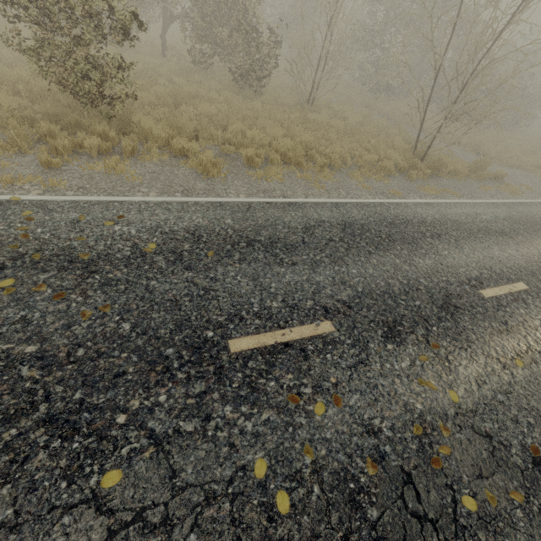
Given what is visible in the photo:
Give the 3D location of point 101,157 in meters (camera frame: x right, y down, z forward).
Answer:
(-4.07, -2.71, 6.49)

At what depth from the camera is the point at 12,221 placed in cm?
412

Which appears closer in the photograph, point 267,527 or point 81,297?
point 267,527

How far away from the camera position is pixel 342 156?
990cm

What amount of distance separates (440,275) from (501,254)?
2.60m

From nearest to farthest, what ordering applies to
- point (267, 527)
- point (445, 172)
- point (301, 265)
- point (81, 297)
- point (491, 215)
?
1. point (267, 527)
2. point (81, 297)
3. point (301, 265)
4. point (491, 215)
5. point (445, 172)

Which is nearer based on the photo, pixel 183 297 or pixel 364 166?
pixel 183 297

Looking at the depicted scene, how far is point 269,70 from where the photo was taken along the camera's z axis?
13711 mm

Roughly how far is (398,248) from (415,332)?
90.9 inches

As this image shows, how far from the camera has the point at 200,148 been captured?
26.8 ft

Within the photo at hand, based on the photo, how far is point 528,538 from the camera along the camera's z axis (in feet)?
8.45

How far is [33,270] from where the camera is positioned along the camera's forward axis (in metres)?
3.50

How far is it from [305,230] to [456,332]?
3174mm

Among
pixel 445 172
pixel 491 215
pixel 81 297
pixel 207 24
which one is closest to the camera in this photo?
pixel 81 297

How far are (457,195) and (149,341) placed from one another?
11010 mm

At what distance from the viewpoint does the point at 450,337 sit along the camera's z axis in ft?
13.7

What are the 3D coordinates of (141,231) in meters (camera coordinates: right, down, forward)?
(-2.17, -0.66, 4.55)

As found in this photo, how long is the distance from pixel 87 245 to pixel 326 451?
4174mm

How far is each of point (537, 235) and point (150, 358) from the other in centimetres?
1072

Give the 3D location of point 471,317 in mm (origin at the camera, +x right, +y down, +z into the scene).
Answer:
(3444, 805, 4641)

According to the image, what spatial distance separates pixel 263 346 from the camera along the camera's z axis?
338 cm

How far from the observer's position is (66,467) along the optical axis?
2.21 m

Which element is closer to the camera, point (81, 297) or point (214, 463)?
point (214, 463)
